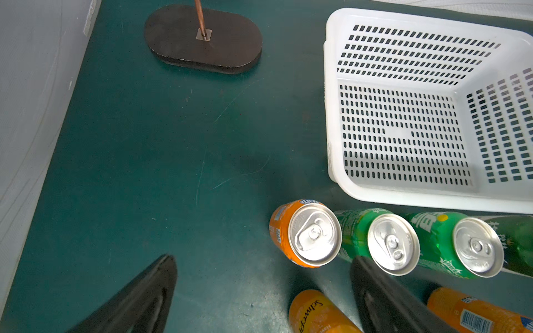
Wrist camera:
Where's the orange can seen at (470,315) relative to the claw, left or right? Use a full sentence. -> To line up with the orange can seen at (470,315), the gripper must shift right.
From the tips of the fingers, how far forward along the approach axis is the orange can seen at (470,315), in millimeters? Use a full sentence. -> In the gripper's forward direction, the gap from the tips to the orange can seen at (470,315) measures 59 mm.
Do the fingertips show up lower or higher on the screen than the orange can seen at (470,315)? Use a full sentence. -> The fingertips are higher in the picture.
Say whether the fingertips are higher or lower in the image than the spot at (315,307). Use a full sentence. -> In the image, the fingertips appear higher than the spot at (315,307).
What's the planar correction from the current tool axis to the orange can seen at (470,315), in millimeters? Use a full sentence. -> To center the orange can seen at (470,315) on the tool axis, the gripper moves 249 mm to the right and 167 mm down.
